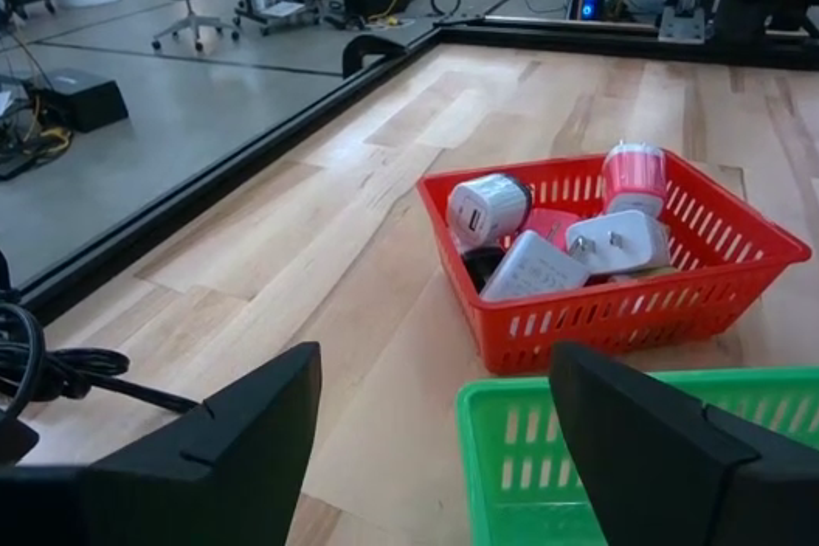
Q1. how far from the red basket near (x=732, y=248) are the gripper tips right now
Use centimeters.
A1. 21.6

